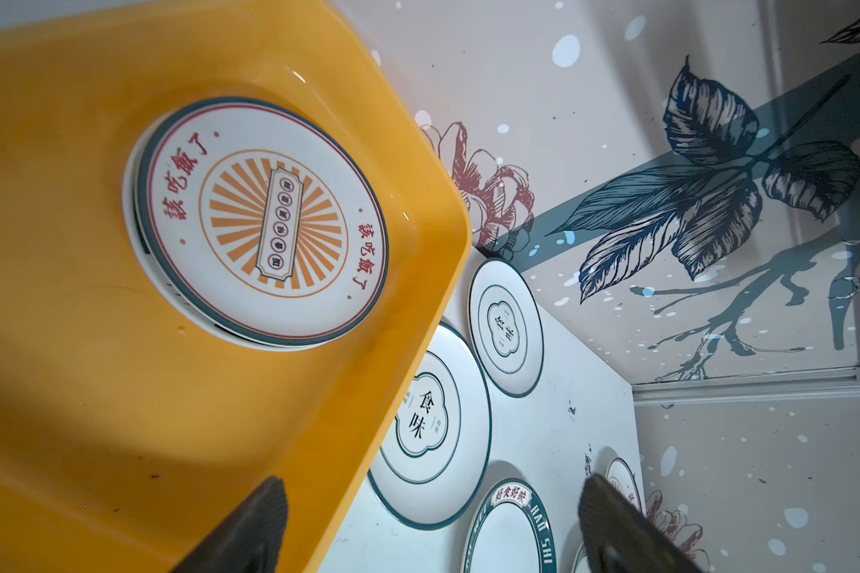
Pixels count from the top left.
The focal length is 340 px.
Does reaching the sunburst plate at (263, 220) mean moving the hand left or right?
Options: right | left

left

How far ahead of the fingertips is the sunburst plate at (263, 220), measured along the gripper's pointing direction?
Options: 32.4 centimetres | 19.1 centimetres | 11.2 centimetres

19.1 centimetres

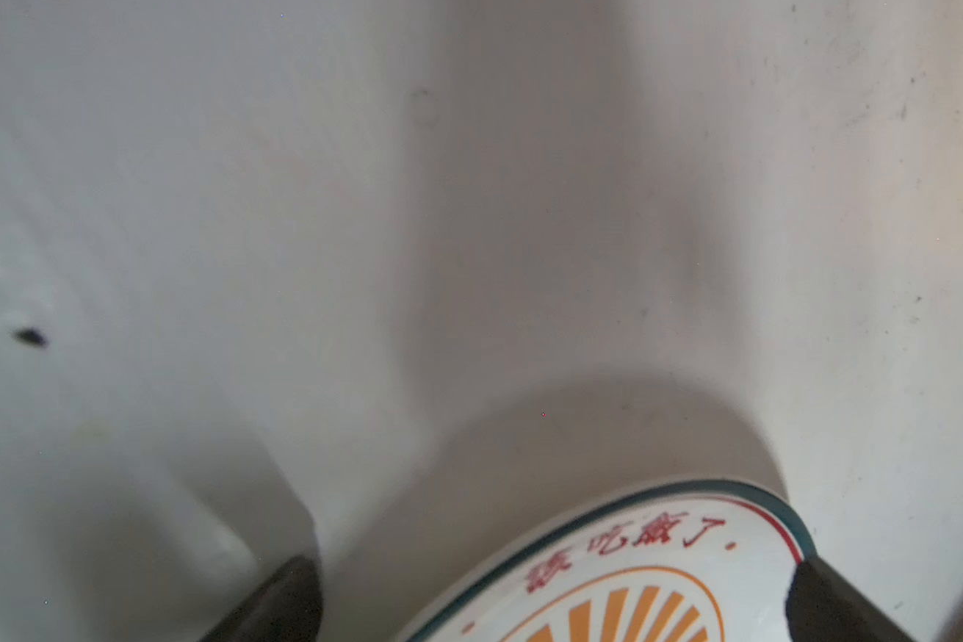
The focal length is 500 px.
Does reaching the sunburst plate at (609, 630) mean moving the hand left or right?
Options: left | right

right

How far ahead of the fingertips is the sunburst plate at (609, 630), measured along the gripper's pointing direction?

1.5 centimetres.

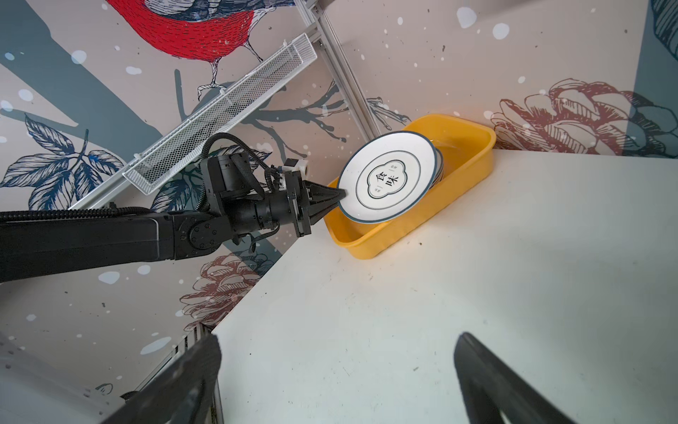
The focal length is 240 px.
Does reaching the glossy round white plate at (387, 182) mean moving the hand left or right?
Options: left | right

right

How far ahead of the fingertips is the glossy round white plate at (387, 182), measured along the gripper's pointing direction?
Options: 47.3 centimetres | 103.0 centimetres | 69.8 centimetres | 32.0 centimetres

32.0 centimetres

